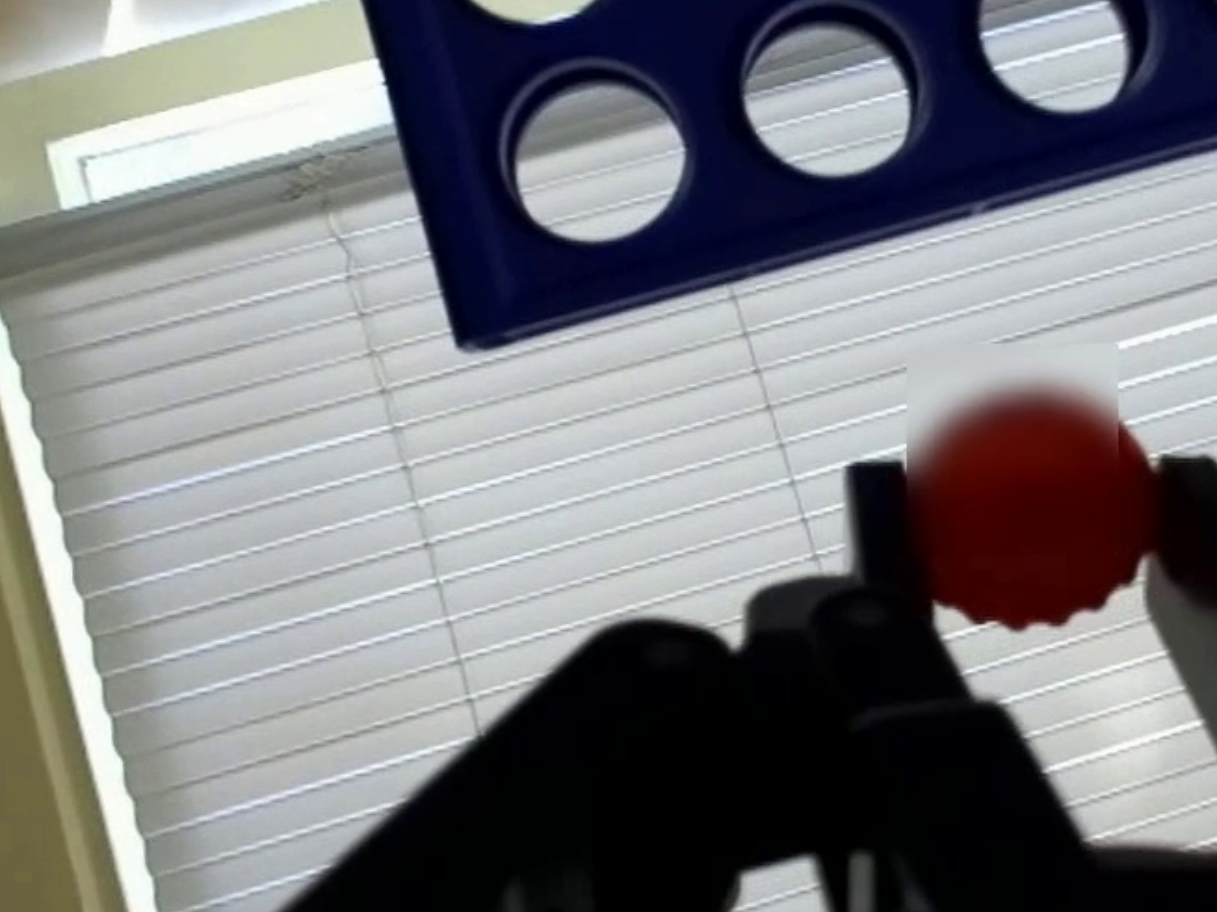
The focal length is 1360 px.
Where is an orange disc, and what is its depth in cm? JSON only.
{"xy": [1028, 537], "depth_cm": 15.3}
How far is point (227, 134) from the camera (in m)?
0.747
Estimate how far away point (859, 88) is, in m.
0.745
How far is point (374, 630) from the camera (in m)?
0.707
